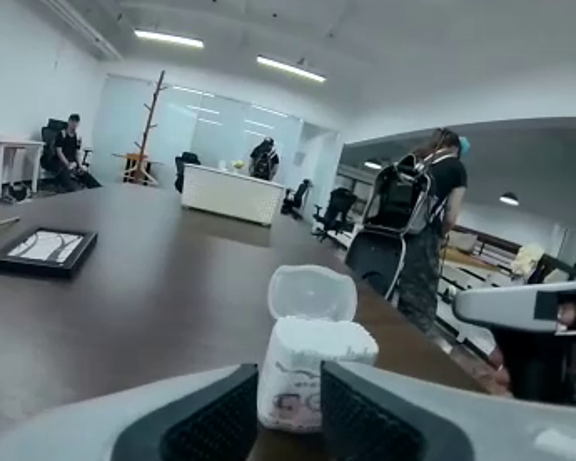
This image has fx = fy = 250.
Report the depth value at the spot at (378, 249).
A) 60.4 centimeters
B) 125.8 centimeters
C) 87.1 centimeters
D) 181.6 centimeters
B) 125.8 centimeters
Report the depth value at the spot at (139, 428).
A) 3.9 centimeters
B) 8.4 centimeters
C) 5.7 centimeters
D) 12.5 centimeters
C) 5.7 centimeters
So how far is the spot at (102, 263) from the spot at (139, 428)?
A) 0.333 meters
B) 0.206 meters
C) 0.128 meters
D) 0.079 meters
A) 0.333 meters
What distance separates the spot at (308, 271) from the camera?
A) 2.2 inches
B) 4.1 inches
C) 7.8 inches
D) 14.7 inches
C) 7.8 inches
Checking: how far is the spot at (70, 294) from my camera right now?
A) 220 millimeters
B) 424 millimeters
A) 220 millimeters
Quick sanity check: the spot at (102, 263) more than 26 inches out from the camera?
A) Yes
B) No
B) No
